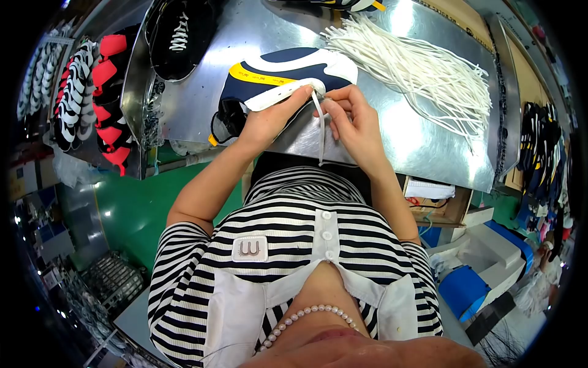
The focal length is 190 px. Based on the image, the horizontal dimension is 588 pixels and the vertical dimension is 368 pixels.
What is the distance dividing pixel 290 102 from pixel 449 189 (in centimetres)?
57.4

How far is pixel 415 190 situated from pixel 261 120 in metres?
0.483

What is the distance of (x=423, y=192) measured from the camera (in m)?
0.477

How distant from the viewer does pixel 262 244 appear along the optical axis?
0.195 m

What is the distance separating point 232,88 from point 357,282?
0.280 metres

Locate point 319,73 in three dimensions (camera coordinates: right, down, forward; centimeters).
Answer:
(3.5, -14.7, 23.9)

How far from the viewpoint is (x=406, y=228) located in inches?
11.26

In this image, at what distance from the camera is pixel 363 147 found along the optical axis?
0.231 meters

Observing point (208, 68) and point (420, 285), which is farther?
point (208, 68)

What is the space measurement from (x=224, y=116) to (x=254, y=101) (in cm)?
7.1

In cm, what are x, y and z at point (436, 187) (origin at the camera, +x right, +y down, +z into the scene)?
(44.6, 3.5, 47.0)

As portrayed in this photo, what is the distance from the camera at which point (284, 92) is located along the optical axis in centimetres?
23.6

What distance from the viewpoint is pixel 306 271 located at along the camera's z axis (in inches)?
6.74

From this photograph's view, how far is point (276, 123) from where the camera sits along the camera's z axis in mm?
246

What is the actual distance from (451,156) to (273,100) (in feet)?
1.411

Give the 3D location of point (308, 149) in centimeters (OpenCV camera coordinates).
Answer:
(2.8, -5.6, 39.4)

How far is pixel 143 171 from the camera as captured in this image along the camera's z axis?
432 mm

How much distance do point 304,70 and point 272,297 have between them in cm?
27.5

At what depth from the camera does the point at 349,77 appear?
251 mm
